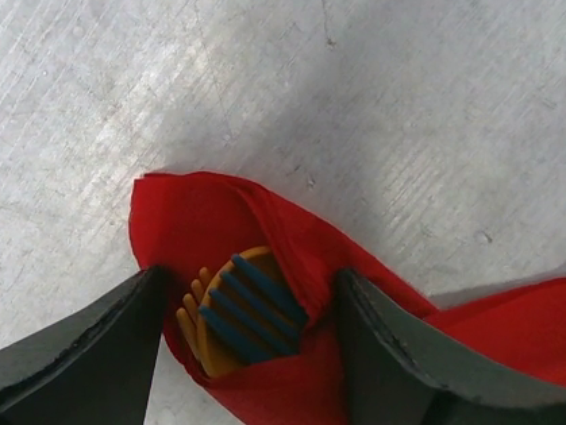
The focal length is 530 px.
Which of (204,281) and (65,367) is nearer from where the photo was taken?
(65,367)

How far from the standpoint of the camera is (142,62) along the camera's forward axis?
0.448 ft

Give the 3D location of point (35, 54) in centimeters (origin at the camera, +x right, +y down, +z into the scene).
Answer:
(-6.4, -4.1, 13.6)

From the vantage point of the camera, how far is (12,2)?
0.13 metres

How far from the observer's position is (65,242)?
150mm

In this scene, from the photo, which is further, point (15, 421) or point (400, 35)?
point (400, 35)

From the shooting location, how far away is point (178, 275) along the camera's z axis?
0.15m

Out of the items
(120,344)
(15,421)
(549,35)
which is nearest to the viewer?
(15,421)

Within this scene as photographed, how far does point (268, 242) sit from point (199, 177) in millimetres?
25

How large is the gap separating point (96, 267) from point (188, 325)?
0.03 m

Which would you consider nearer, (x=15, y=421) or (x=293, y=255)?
(x=15, y=421)

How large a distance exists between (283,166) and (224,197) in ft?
0.06

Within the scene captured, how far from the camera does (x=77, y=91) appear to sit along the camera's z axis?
0.14 metres

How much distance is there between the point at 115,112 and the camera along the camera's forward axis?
0.459 feet

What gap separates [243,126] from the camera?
14.1 centimetres

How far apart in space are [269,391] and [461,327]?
56 millimetres

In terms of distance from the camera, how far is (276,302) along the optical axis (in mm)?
139

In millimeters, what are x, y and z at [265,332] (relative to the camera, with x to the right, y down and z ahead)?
(-5, 32, 139)

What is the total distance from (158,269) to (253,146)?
0.04m

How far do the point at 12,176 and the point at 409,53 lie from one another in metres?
0.11

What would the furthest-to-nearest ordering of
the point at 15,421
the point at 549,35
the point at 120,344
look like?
the point at 549,35, the point at 120,344, the point at 15,421

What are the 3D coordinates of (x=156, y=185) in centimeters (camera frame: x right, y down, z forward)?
(-3.4, -0.7, 14.1)

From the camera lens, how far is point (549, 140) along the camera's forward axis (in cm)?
14.2
